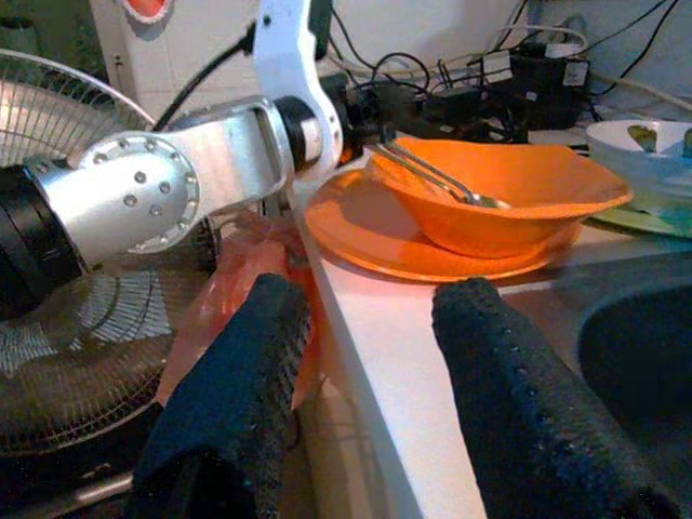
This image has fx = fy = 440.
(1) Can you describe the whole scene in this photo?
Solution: A silver and black robot arm reaches toward an orange bowl and plate on a white counter, with a metal utensil resting in the bowl. A large wire-caged fan and a reddish plastic bag are on the left, and tangled black cables and a white bowl are toward the back. Two dark, textured gripper fingers point in from the bottom.
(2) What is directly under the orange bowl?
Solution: An orange plate
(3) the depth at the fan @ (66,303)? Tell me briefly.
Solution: The fan @ (66,303) lies at roughly 53.2 cm from the camera.
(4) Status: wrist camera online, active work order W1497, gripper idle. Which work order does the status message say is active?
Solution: W1497
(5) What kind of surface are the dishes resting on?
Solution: The dishes are on a white countertop beside a dark basin.
